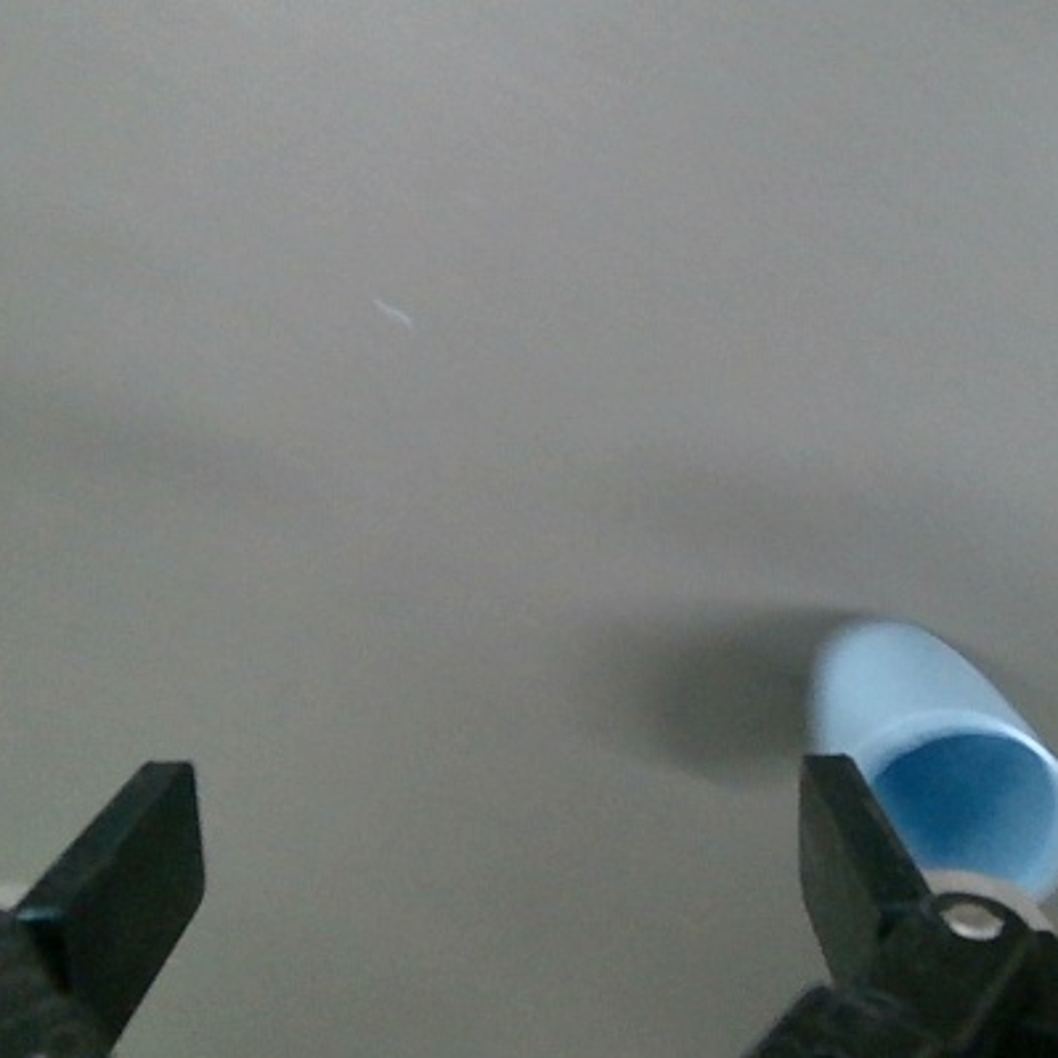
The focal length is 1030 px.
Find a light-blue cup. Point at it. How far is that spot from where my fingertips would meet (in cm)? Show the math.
Where the fingertips would meet: pixel (503, 824), depth ≈ 16.4 cm
Light-blue cup: pixel (1011, 783), depth ≈ 38.7 cm
Ahead = object depth − fingertip depth = 38.7 − 16.4 = 22.3 cm
Right of the fingertips ≈ 17.9 cm
Down from the fingertips ≈ 7.0 cm
Distance = √(ahead² + right² + down²) = √(22.3² + 17.9² + 7.0²) = 29.4 cm
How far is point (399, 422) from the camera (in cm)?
43.1
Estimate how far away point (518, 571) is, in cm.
44.5
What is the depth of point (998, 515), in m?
0.423
